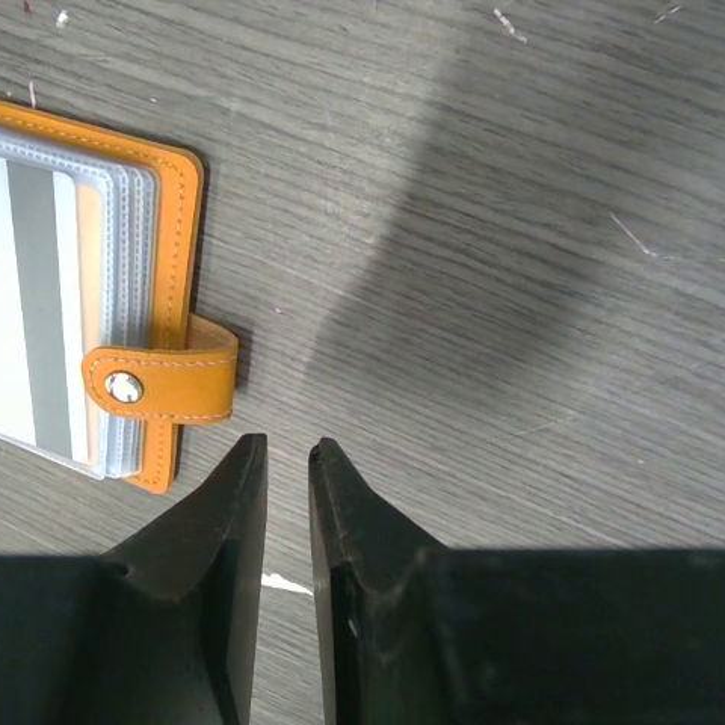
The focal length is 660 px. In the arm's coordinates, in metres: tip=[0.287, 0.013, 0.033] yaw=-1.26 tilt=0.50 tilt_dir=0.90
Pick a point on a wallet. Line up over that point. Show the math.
Wallet: at (9, 215)
Where the gripper would land: (313, 398)
Error right in the image ≈ -0.074 m
Error up in the image ≈ 0.046 m
Image right, in the arm's axes = (cos(yaw), sin(yaw)) = (cos(-1.26), sin(-1.26)) = (0.306, -0.952)
Image up, in the arm's axes = (-sin(yaw), cos(yaw)) = (0.952, 0.306)
Move = error right × image right + error up × image up = -0.074 × (0.306, -0.952) + 0.046 × (0.952, 0.306) = (0.021, 0.085) m
Target = tip + move = (0.287, 0.013) + (0.021, 0.085) = (0.308, 0.098) m
Length of the move = √(0.021² + 0.085²) = 0.088 m
Lined up before moving (within 0.02 m)? 0.088 ≥ 0.02, so no
